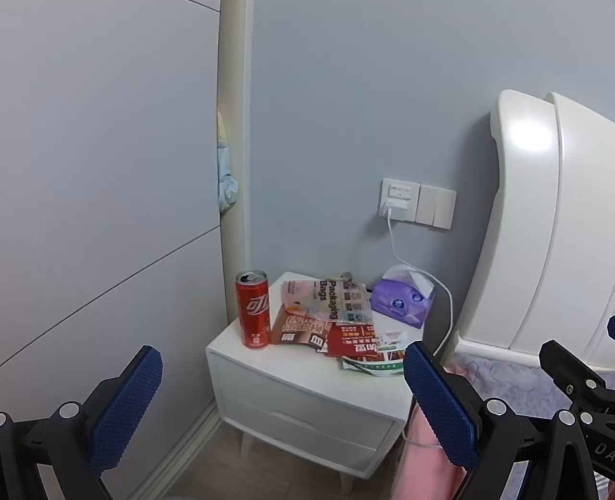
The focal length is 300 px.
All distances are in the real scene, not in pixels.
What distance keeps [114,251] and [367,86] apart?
599 millimetres

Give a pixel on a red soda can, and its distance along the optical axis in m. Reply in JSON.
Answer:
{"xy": [253, 310], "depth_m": 0.487}

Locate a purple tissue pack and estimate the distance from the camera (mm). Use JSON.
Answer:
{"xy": [403, 299], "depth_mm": 617}

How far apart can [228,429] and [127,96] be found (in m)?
0.98

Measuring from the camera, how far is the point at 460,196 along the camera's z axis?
1.944 ft

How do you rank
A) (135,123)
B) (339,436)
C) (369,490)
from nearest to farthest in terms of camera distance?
(135,123) < (339,436) < (369,490)

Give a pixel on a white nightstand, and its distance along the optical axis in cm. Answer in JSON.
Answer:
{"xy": [284, 378], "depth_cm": 46.8}

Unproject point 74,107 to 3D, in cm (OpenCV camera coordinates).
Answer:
(-32.1, -20.9, 28.7)

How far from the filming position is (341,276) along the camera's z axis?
758 mm

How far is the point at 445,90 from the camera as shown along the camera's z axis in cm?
51.9

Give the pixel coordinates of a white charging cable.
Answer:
[451,308]

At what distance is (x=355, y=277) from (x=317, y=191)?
23.6 centimetres

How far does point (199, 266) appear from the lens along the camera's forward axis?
67.9cm

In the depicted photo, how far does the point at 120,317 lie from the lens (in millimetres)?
453

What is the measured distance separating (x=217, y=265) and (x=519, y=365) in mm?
754

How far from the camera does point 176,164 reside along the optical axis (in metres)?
0.54

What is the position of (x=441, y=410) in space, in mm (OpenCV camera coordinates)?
(43, 49, 76)

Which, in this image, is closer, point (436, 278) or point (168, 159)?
point (168, 159)

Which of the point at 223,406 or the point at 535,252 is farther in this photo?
the point at 223,406

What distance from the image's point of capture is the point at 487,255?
19.79 inches

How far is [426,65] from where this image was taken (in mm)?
512
